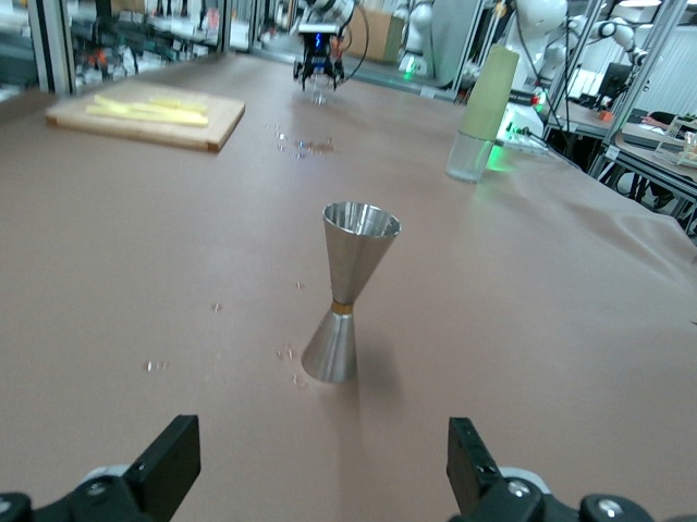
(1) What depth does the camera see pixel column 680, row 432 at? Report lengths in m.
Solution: 0.320
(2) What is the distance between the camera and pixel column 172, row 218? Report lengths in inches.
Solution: 17.5
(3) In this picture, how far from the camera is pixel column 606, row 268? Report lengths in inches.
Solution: 22.6
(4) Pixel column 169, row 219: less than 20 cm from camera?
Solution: Nope
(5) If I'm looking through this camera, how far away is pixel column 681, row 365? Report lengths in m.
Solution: 0.400
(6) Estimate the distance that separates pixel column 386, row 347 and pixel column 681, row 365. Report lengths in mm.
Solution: 297
